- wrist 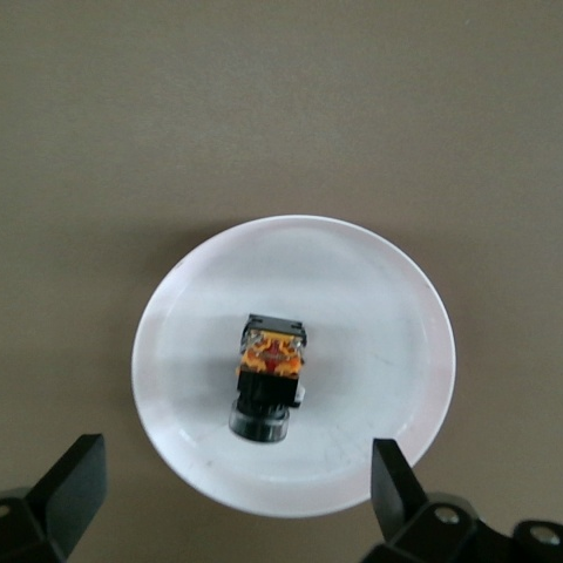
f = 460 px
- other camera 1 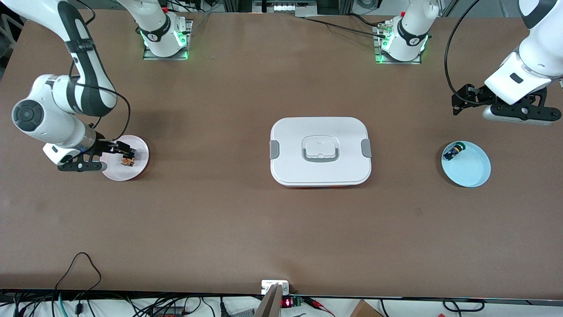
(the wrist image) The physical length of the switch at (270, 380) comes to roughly 2.8 inches.
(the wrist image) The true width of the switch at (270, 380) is 1.3 inches.
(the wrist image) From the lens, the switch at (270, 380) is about 9.7 inches away.
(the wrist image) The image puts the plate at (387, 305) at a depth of 10.5 inches.
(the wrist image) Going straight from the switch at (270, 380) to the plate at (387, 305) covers 3.2 inches.
